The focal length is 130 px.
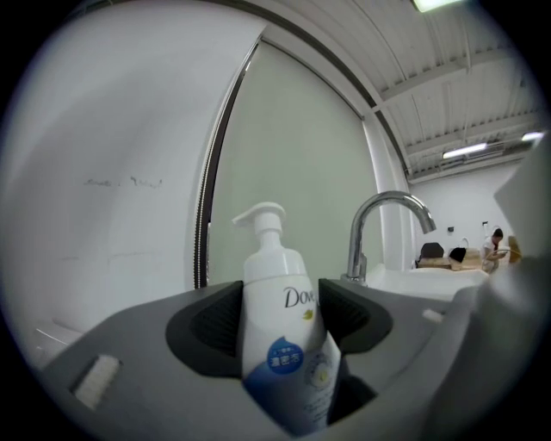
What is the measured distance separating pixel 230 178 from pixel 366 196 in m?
0.94

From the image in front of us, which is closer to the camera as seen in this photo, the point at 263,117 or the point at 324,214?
the point at 263,117

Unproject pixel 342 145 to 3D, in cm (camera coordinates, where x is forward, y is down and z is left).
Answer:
(72.4, -46.6, -41.4)

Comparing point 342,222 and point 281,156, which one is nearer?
point 281,156

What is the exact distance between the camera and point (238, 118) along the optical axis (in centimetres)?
33.1

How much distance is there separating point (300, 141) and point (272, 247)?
51.7 cm

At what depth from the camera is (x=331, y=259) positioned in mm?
490

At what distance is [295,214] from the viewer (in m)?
0.41

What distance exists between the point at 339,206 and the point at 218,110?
57.8 cm

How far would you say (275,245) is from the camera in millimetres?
94

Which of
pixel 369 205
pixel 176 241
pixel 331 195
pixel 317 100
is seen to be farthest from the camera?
pixel 317 100

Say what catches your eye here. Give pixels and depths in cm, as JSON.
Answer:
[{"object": "white pump bottle", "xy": [278, 318], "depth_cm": 6.0}]

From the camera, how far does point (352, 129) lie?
0.97 metres

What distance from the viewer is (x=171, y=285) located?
107mm

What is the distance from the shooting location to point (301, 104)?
0.54 m

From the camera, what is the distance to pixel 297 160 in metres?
0.45

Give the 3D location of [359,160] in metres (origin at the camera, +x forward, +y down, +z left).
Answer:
(0.882, -0.457, -0.647)

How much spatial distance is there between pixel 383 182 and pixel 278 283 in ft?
5.30
